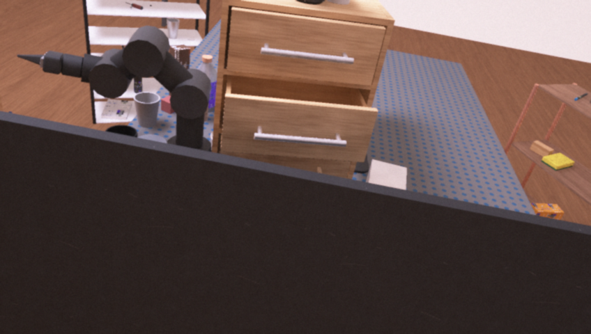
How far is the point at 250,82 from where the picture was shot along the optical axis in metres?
0.962

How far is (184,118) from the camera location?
119.8cm

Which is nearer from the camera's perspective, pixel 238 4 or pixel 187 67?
pixel 238 4

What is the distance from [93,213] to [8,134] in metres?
0.148

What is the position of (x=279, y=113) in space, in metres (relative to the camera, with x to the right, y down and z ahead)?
(-0.028, -0.092, 0.828)

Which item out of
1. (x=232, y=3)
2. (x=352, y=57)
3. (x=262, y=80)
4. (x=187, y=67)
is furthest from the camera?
(x=187, y=67)

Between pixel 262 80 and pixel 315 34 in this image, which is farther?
pixel 262 80

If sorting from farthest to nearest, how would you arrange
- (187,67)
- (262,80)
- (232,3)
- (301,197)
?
(187,67) → (262,80) → (232,3) → (301,197)

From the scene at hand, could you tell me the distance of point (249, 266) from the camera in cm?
69.8

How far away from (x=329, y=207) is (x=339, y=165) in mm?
373

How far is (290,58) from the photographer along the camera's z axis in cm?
84.9

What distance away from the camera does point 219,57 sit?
0.847 m

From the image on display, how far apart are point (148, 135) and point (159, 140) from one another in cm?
3.4

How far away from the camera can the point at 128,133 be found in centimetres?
117.2

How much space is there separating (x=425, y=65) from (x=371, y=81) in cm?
142.0

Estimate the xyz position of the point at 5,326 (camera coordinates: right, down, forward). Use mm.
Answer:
(-507, 280, 844)

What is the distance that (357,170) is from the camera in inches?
53.03

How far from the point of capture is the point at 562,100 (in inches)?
73.31

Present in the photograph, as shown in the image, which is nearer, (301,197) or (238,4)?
(301,197)

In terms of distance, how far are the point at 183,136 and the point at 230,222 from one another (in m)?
0.620

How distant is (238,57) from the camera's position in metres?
0.839

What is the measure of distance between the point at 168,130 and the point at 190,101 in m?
0.260

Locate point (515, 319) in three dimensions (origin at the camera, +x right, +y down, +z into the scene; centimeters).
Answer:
(31.7, 22.1, 69.5)
